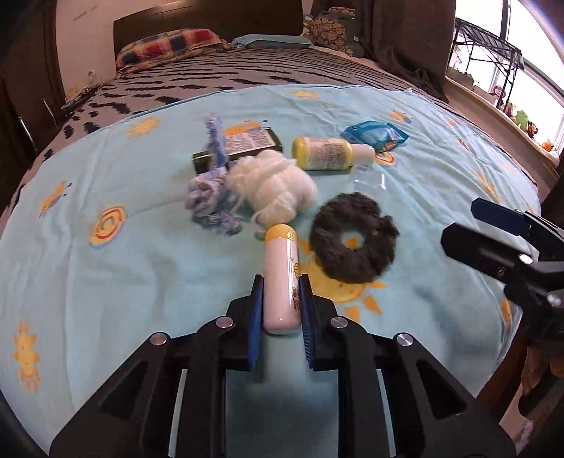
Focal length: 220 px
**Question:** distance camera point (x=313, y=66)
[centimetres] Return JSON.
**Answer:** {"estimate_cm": 61.4}

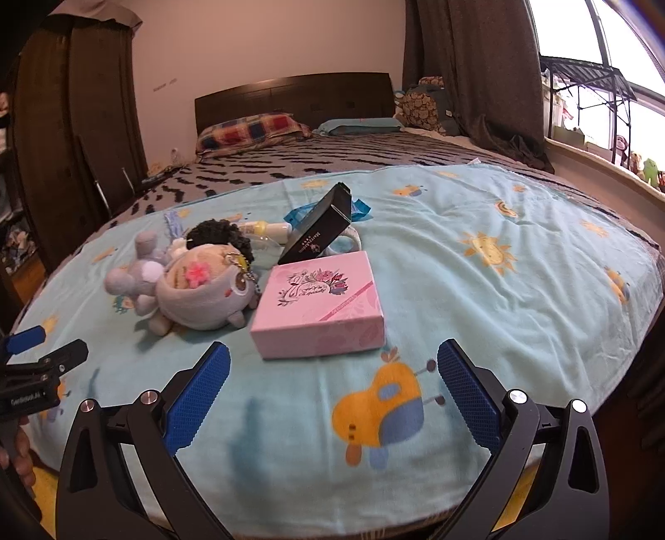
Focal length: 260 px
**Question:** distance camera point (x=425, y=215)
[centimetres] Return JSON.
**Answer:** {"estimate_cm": 29.1}

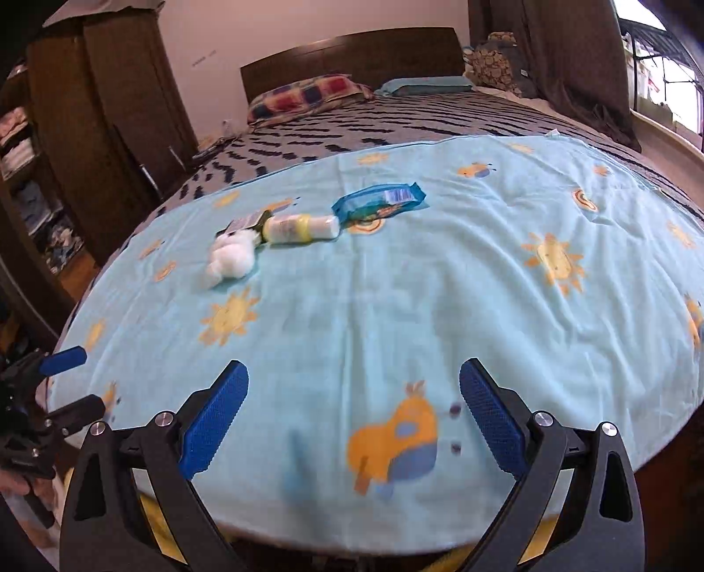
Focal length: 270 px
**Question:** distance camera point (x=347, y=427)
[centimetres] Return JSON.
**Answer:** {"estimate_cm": 13.1}

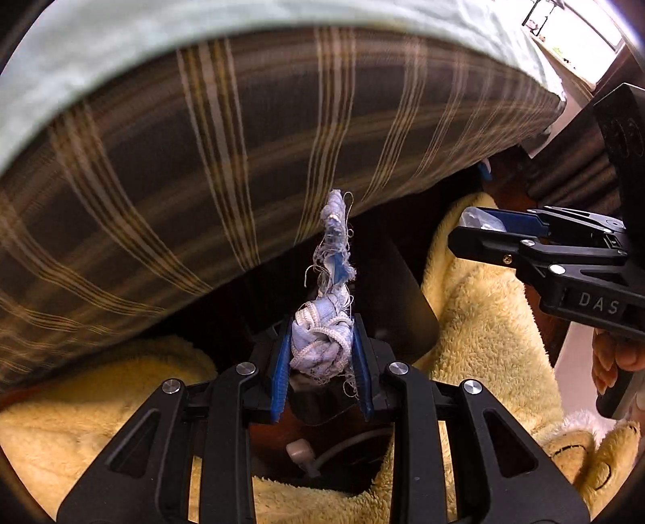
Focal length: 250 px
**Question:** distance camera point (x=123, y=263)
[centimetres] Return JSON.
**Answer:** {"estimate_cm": 7.3}

